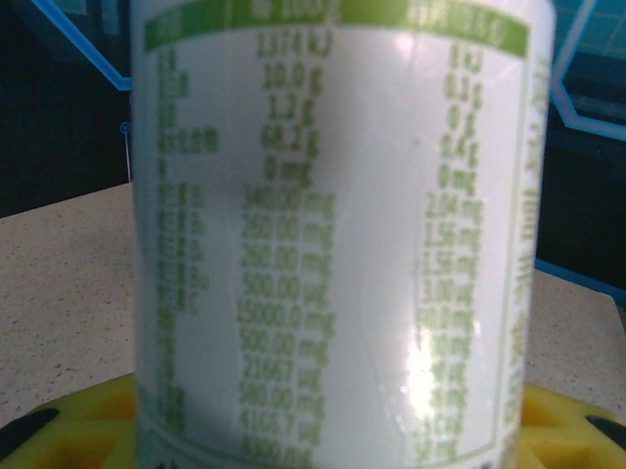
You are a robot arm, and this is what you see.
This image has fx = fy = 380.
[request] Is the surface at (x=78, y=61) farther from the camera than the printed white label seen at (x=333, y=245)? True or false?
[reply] True
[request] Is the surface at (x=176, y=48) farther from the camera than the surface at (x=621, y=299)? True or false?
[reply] False
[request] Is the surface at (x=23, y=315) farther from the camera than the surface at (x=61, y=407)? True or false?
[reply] True
